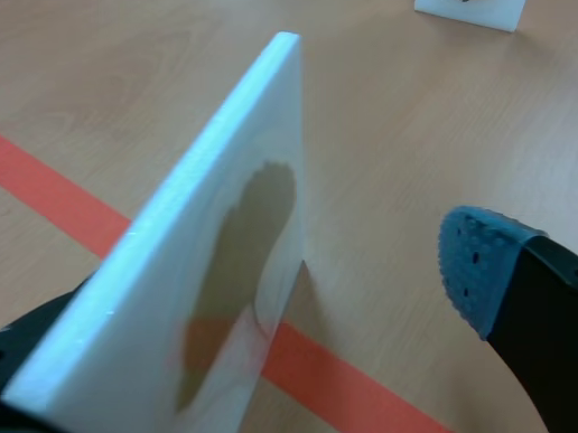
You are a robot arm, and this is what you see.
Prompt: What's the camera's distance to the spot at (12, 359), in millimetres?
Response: 71

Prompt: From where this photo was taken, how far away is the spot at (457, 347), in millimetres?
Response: 150

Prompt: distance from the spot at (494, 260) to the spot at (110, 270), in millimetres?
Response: 86

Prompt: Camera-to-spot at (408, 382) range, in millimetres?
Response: 144

